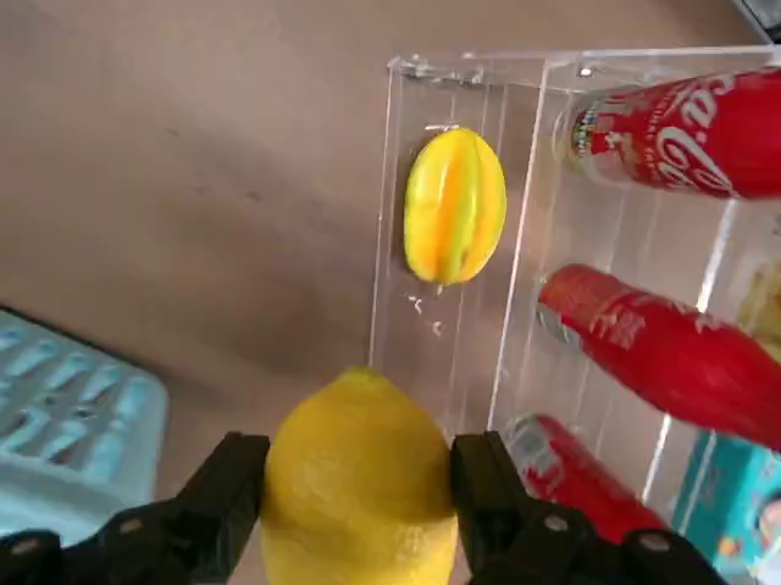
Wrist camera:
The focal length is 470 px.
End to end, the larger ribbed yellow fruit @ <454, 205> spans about 10.2 centimetres.
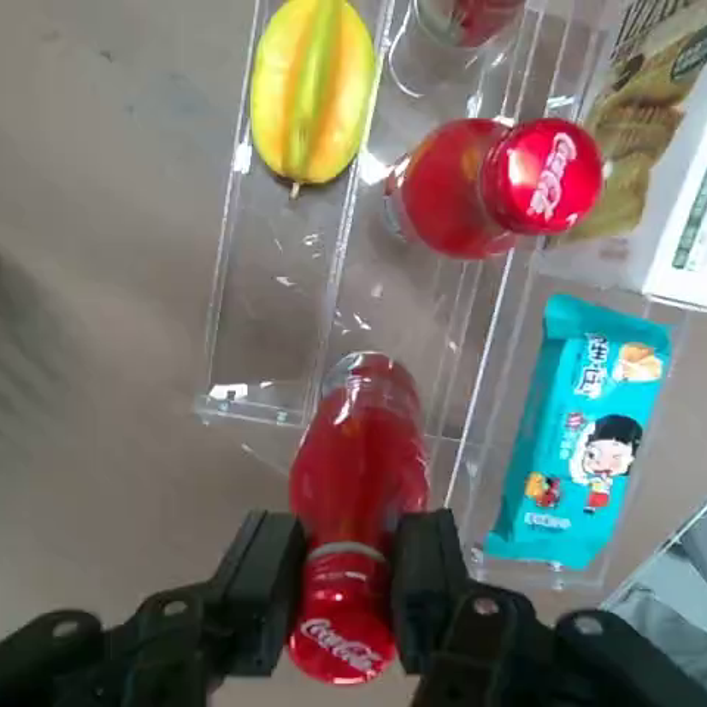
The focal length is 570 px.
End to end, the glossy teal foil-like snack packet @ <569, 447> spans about 11.8 centimetres.
